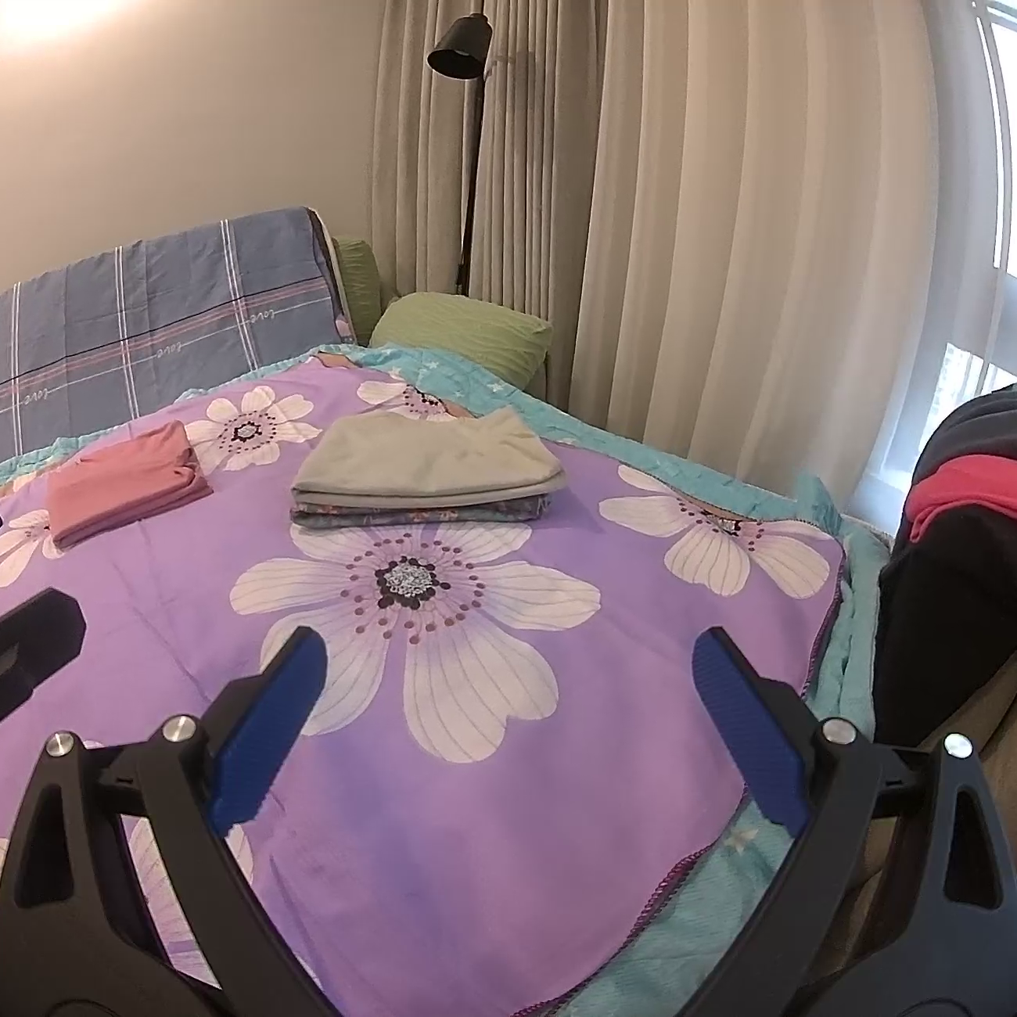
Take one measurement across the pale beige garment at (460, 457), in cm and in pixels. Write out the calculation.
True size ~ 21.9 cm
Opposite edges: (303, 462), (553, 455)
Apparent size = sqrt((553 - 303)**2 + (462 - 455)**2) = 250 px
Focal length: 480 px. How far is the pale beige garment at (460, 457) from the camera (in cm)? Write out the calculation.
Distance = focal length * true size / apparent size = 480 * 21.9 / 250 = 42.0 cm
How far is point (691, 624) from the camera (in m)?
0.31
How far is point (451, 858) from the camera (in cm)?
17.1
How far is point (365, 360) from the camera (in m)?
0.92
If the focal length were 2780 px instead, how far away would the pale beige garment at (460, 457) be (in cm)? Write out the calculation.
Distance = focal length * true size / apparent size = 2780 * 21.9 / 250 = 243.5 cm
